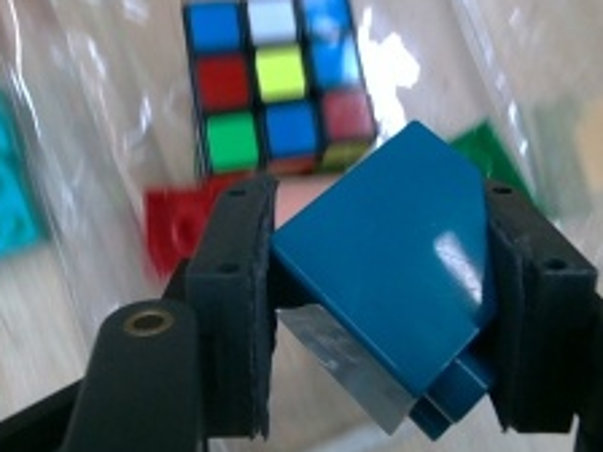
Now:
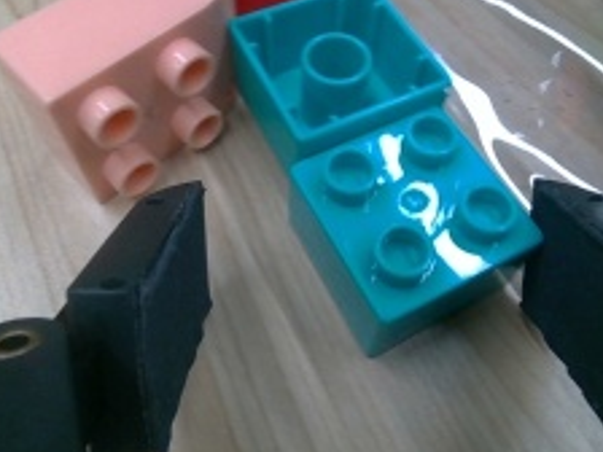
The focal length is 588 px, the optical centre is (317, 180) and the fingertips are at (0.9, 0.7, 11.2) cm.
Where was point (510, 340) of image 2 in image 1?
[33, 275]
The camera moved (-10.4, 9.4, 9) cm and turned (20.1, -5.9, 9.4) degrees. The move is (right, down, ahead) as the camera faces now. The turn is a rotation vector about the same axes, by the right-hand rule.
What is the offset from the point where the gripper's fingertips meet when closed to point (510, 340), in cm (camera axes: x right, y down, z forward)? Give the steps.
In image 1: (33, 275)
Lens distortion: small
With the camera's turn undone = (33, 275) rotated by (-20.1, 5.9, -9.4) degrees = (109, 546)
Shift in x = 109 - 510 = -401 px
Pixels from centre = 109 - 317 = -208 px
Depth = (focal length × move right - pixels from centre × move ahead) / shift = (588 × (-10.4) - (-208) × 9) / (-401) = (-6115.2 - (-1872)) / (-401) = -4243.2 / (-401) = 10.6 cm
Right of the camera = (x - centre x) × depth / focal length = (510 - 317) × 10.6 / 588 = 3.5 cm
Down from the camera = (y - centre y) × depth / focal length = (340 - 180) × 10.6 / 588 = 2.9 cm
From the fingertips = (right, down, depth) - fingertips = (3.5, 2.9, 10.6) - (0.9, 0.7, 11.2) = (2.6, 2.2, -0.6) cm
Between the fingers? no
